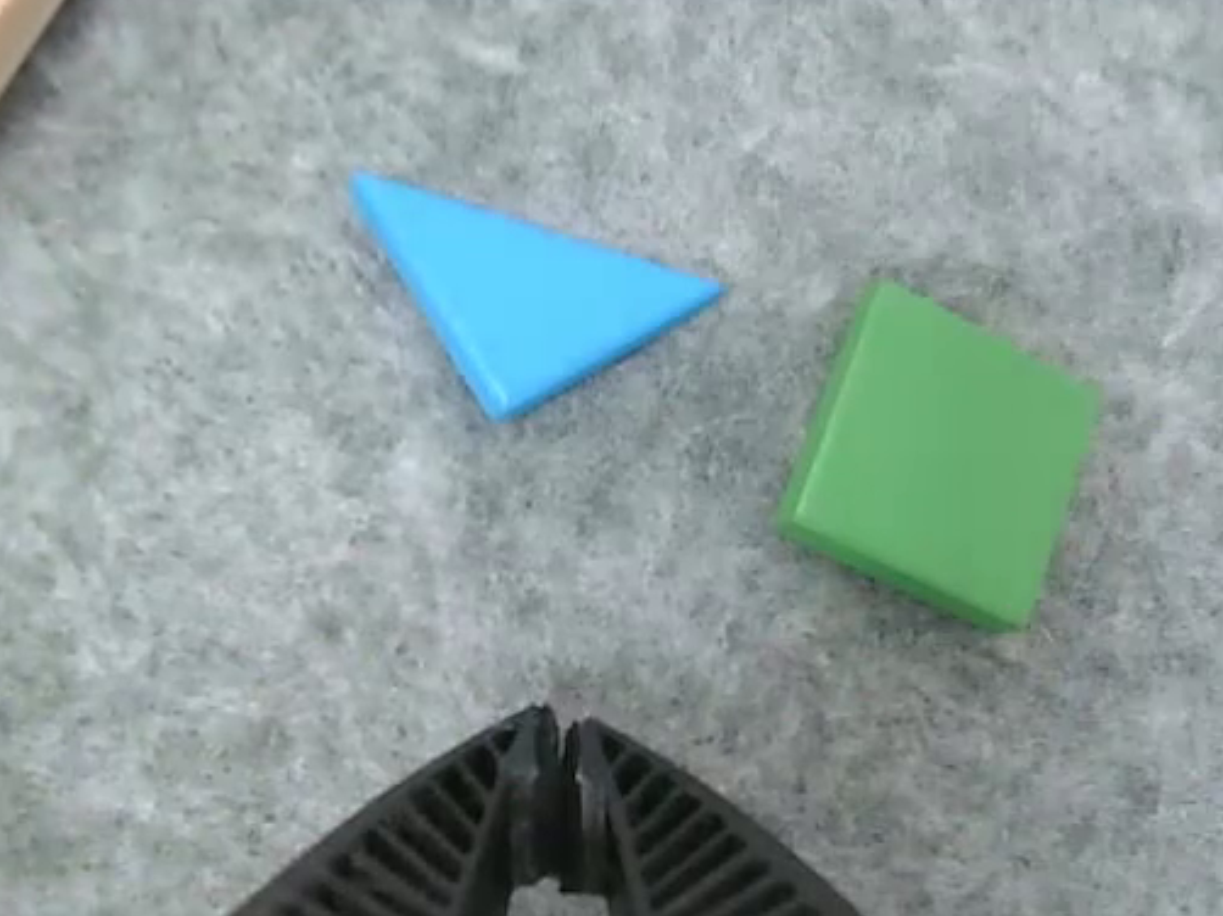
Q1. Would a robot that believes the green square is further left than the blue triangle in this view be mistaken?
A1. yes

Q2. To crop this photo so the green square stays in but the blue triangle is cut off, which side should I trim from, left or right?
A2. left

